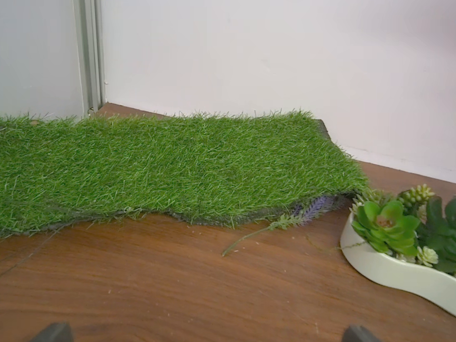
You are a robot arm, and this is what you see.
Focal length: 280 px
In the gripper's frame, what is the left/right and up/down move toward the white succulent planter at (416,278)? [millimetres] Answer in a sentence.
The sideways and vertical offset from the gripper's axis to the white succulent planter at (416,278) is 207 millimeters to the right and 123 millimeters down.
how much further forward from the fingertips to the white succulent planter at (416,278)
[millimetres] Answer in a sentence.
Measured along the approach axis, the fingertips are short of the white succulent planter at (416,278) by 136 millimeters.
